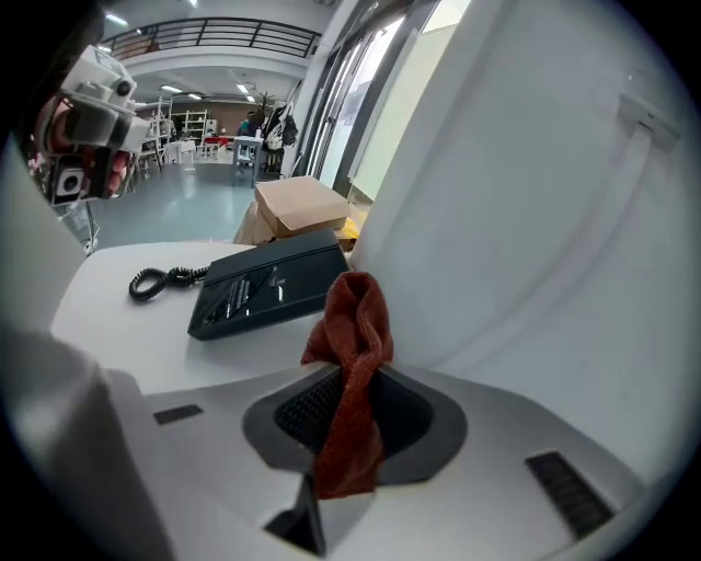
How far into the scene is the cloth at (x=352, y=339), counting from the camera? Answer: 10.5 cm
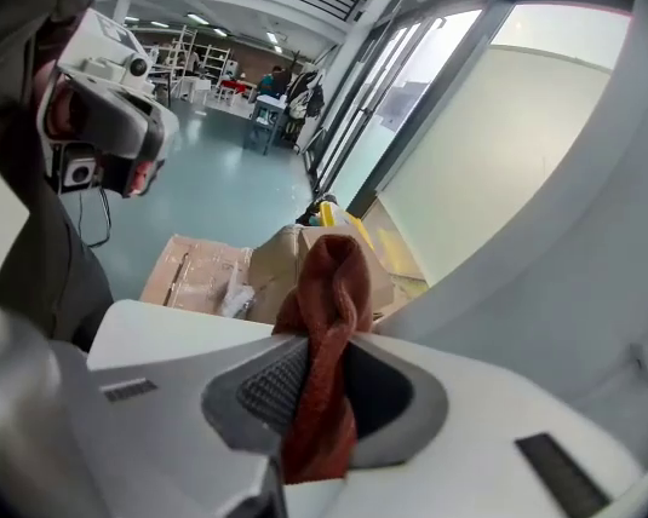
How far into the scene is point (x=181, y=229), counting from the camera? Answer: 122.9 cm
